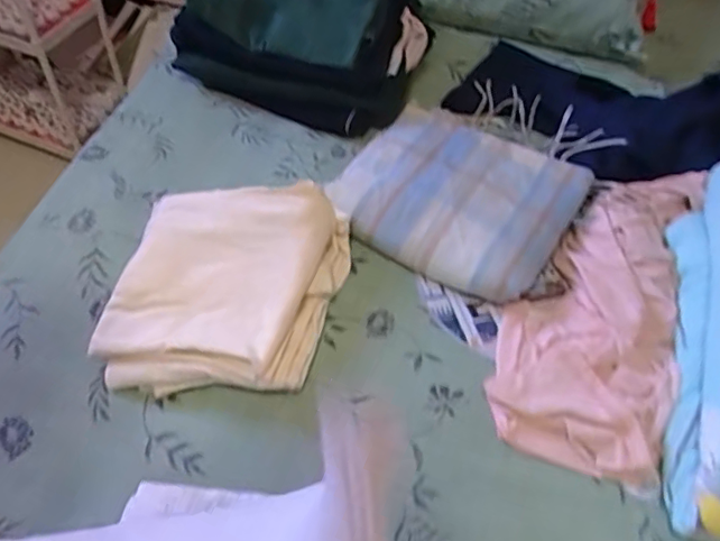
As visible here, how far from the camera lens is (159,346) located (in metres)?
0.61

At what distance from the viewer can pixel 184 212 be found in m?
0.69

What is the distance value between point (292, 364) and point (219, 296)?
10.1 centimetres

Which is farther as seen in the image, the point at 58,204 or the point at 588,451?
the point at 58,204

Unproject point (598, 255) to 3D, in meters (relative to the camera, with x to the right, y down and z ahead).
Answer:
(0.272, -0.017, 0.721)

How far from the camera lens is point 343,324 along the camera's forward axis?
68.8 cm

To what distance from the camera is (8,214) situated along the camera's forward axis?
1.35m

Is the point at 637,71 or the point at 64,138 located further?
the point at 64,138

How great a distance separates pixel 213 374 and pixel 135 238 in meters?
0.21

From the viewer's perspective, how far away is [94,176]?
31.02 inches

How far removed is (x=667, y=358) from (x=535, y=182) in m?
0.25

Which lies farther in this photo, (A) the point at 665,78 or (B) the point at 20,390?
(A) the point at 665,78

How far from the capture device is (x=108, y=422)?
616 mm

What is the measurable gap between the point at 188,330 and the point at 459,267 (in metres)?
0.29

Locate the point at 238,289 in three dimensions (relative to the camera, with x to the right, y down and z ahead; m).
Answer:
(-0.124, 0.019, 0.642)

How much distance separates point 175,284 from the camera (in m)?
0.65

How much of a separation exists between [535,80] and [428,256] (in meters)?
0.43

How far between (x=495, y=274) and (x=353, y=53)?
0.33 m

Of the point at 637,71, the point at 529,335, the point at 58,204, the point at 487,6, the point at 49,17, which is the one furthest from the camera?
the point at 49,17

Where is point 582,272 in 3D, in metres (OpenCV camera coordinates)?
(0.250, 0.002, 0.708)

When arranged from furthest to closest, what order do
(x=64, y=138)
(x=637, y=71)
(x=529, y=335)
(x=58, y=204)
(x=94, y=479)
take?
1. (x=64, y=138)
2. (x=637, y=71)
3. (x=58, y=204)
4. (x=529, y=335)
5. (x=94, y=479)

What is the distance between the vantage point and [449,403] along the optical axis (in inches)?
25.25

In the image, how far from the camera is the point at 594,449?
1.980 feet
